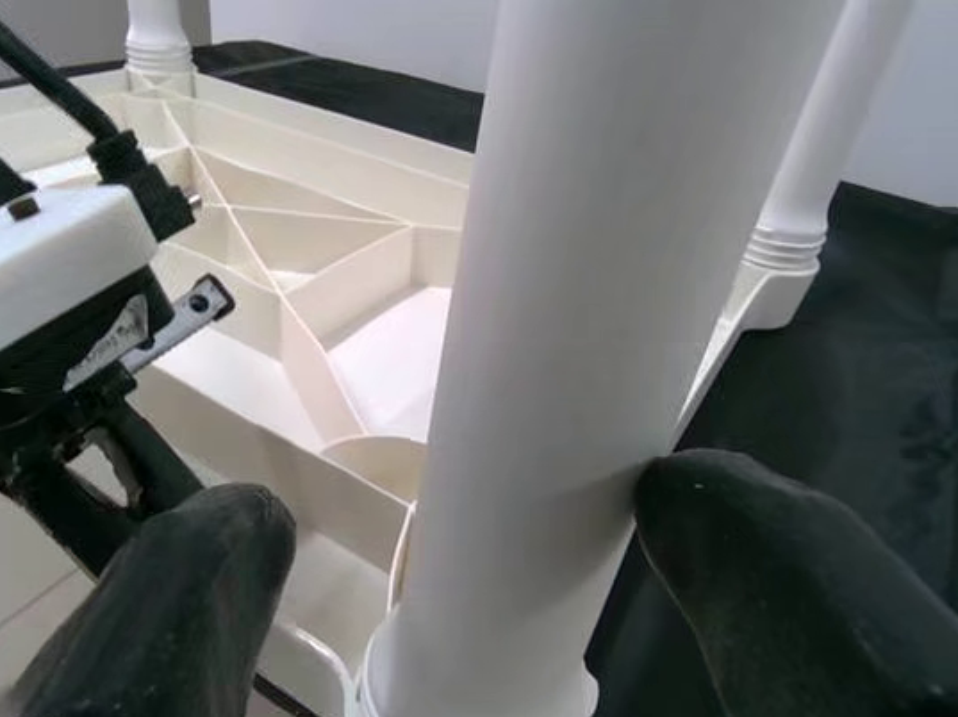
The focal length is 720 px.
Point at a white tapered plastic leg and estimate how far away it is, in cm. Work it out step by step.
Location: (157, 49)
Edge pixels: (127, 38), (186, 38)
Apparent size = 186 - 127 = 59 px
Physical size ≈ 4.1 cm
Depth = focal length * physical size / apparent size = 720 * 4.1 / 59 = 50.0 cm
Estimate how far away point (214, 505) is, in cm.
8.6
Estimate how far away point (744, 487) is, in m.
0.08
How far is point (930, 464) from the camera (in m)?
0.30
